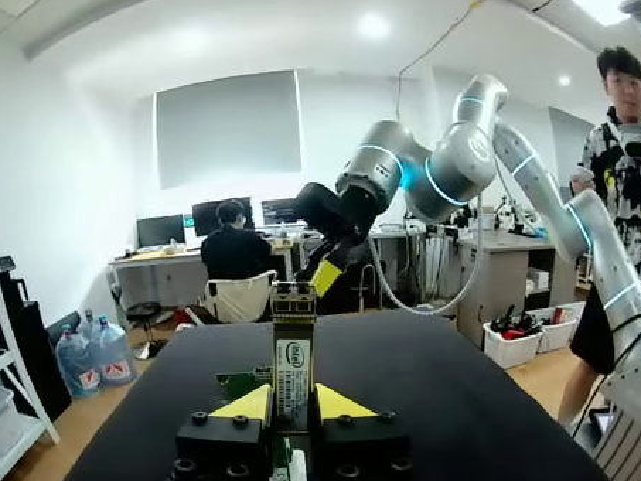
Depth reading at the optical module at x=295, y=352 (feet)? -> Looks like 0.4 feet.
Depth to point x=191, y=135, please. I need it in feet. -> About 9.5 feet.
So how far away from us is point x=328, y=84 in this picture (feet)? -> It's roughly 9.7 feet from the lens.
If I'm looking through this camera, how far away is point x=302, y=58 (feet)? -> I'd say 9.4 feet.
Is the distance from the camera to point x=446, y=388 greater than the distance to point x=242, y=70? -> no
